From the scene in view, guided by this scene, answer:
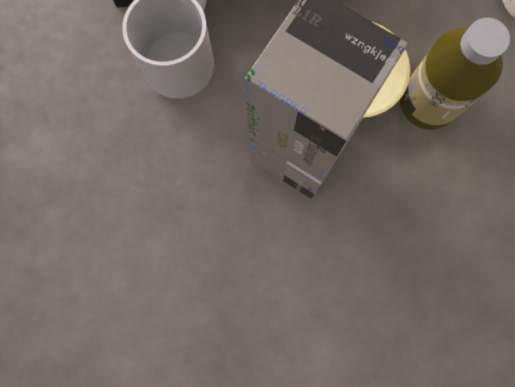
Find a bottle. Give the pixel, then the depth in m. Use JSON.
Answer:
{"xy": [455, 73], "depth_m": 0.387}

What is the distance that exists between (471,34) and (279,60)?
0.537 feet

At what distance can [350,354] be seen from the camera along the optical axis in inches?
17.71

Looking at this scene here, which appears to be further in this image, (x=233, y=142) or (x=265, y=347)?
(x=233, y=142)

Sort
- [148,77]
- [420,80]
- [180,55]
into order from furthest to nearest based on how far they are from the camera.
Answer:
[180,55], [148,77], [420,80]

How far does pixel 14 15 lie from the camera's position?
0.509 meters

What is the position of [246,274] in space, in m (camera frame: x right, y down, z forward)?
(-0.010, 0.074, 0.463)

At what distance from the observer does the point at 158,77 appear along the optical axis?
1.461 ft

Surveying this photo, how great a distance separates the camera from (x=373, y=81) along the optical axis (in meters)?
0.285

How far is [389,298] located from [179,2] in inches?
12.69

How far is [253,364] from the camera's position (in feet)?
1.473

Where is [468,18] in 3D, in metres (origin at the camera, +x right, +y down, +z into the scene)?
(0.211, -0.174, 0.505)

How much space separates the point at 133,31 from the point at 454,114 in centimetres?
29.0

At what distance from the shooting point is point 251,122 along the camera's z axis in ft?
1.178

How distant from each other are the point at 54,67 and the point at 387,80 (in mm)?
325

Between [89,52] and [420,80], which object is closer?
[420,80]

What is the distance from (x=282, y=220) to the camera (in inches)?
18.55

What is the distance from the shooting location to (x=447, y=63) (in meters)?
0.388
